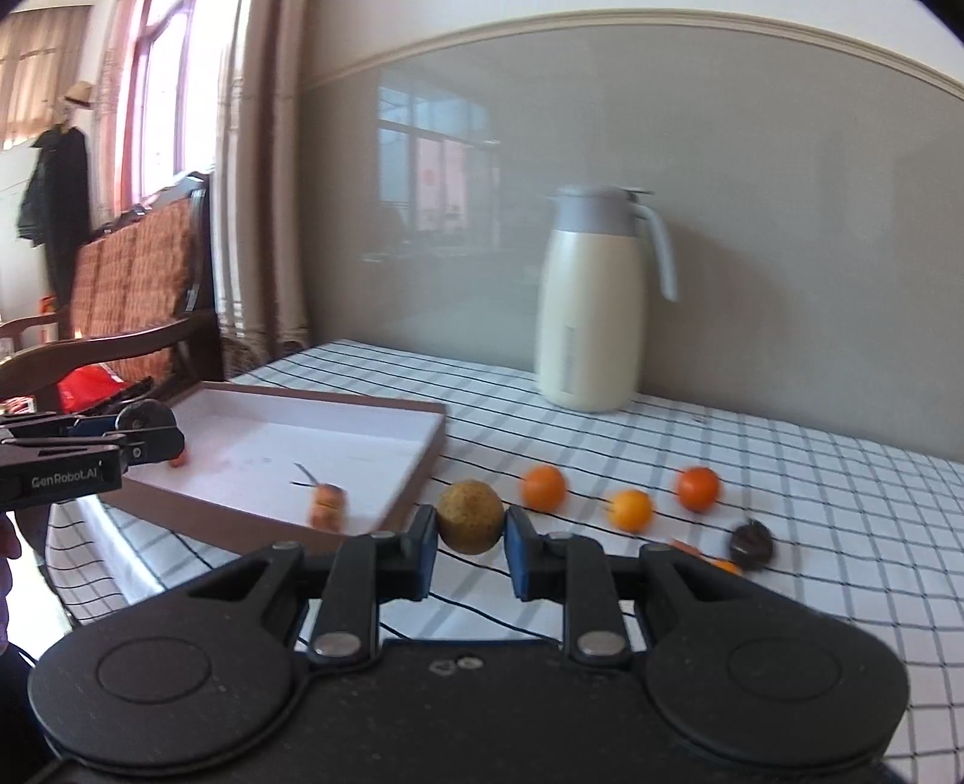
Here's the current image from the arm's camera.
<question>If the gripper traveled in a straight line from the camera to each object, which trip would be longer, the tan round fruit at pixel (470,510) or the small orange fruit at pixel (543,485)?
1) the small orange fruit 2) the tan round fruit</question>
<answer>1</answer>
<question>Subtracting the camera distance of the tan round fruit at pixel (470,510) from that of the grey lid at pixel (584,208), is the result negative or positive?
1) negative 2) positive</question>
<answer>2</answer>
